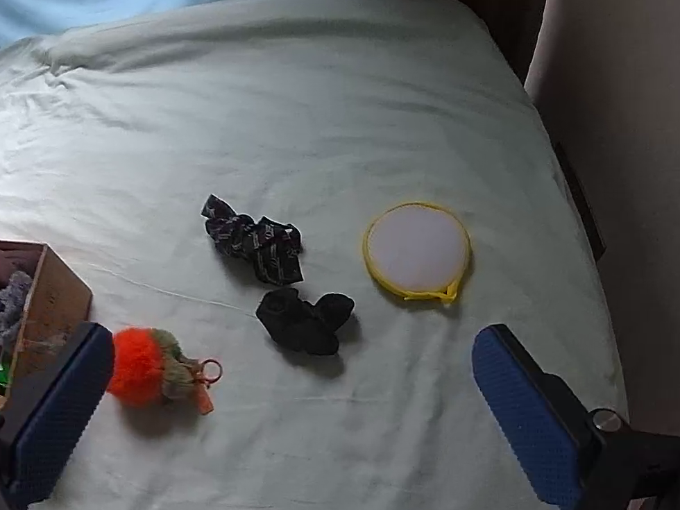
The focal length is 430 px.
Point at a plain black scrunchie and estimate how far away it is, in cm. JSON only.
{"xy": [306, 323], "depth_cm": 34.9}
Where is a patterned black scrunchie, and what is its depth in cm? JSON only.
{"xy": [255, 240], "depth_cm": 38.7}
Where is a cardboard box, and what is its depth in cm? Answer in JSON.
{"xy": [61, 289], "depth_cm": 35.6}
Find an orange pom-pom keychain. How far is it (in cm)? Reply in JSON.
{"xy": [143, 365], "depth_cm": 31.4}
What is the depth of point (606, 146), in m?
0.550
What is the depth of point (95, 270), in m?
0.426
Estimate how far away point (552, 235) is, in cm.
38.5
